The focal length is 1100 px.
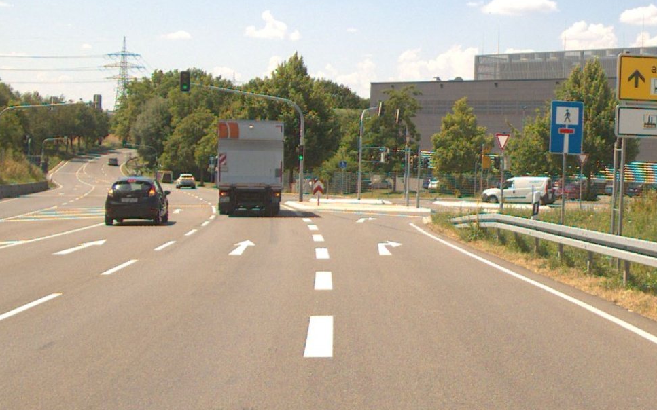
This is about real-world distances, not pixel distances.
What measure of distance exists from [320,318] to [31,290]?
5101 millimetres

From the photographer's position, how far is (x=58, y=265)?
19894 mm

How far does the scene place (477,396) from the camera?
785cm

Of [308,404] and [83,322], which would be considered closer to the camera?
[308,404]

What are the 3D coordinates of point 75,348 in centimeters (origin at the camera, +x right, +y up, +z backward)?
(-227, -124, -1033)

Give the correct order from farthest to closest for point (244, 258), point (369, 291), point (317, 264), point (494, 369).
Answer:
1. point (244, 258)
2. point (317, 264)
3. point (369, 291)
4. point (494, 369)

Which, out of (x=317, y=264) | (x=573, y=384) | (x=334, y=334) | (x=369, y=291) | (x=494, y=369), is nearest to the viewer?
(x=573, y=384)

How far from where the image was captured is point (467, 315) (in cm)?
1245

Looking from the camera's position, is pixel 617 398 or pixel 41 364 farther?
pixel 41 364

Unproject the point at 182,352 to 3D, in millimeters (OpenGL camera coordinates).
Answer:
(-1303, -1271, -10180)

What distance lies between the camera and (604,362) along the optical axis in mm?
9210

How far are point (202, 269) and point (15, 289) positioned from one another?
4.08 meters

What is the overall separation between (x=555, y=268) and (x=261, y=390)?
36.9 feet

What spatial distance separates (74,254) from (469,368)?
1531cm

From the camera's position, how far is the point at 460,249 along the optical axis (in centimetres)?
2452

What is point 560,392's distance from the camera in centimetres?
792

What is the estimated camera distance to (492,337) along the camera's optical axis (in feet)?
35.4

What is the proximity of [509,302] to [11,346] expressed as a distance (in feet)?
20.3

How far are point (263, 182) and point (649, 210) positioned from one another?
17342 mm

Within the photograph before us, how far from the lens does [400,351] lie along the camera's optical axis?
32.7 ft

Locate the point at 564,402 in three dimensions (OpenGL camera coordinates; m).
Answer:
(1.66, -1.33, -7.64)

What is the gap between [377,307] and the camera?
44.1ft

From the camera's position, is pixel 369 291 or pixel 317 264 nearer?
pixel 369 291
